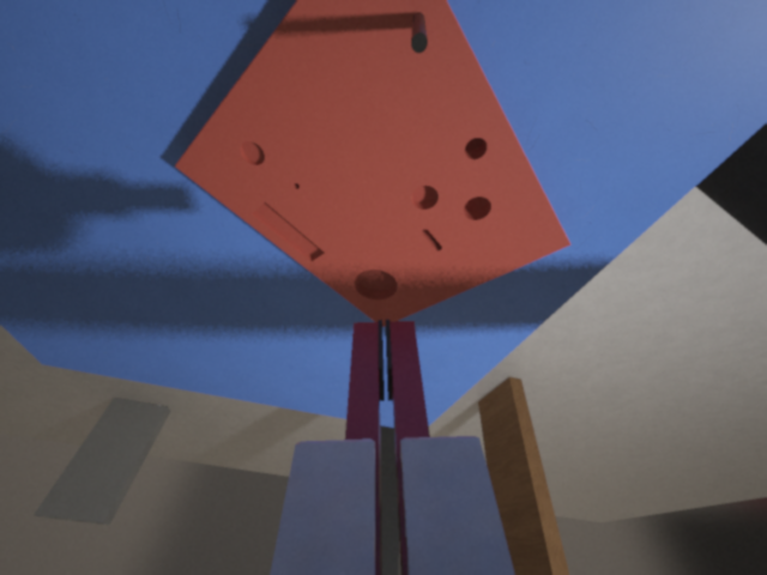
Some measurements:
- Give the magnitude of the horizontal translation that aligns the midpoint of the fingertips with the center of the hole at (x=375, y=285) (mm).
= 84
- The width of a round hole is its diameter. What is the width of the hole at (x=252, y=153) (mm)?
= 14
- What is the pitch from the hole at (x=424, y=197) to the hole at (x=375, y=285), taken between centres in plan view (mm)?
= 87
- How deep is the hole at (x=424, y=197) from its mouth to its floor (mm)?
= 7
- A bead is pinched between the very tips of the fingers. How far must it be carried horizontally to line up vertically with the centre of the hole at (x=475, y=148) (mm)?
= 51
